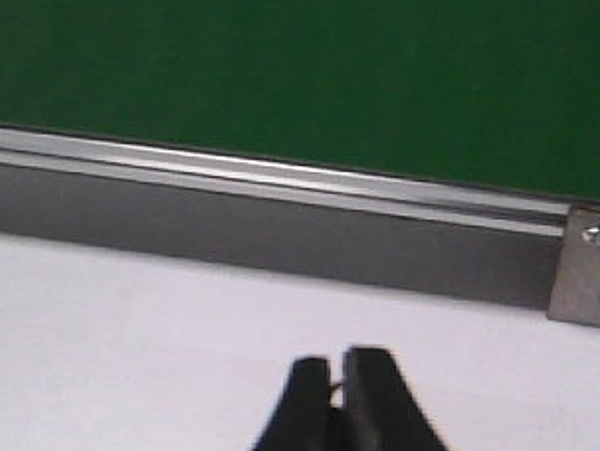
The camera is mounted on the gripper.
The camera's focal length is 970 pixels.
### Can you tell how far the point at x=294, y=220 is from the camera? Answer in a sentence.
That's 32.2 cm.

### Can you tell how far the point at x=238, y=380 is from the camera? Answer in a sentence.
That's 33.8 cm.

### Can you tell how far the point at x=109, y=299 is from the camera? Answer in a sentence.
That's 35.9 cm.

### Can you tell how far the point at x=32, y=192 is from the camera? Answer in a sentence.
That's 34.4 cm.

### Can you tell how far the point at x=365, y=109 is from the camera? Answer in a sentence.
That's 30.5 cm.

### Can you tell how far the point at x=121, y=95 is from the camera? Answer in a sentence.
That's 31.7 cm.

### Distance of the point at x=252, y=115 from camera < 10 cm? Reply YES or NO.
NO

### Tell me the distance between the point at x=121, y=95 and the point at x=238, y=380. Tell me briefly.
10.4 cm or so.

